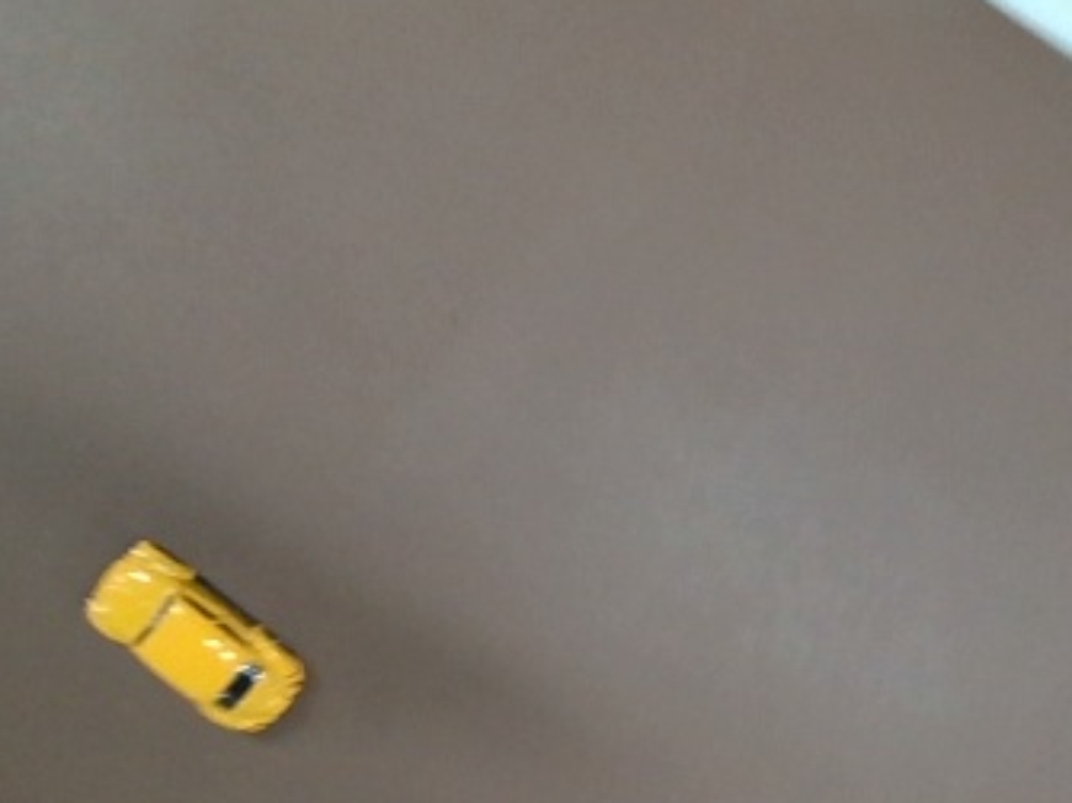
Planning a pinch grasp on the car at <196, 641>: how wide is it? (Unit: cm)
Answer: 4.5cm
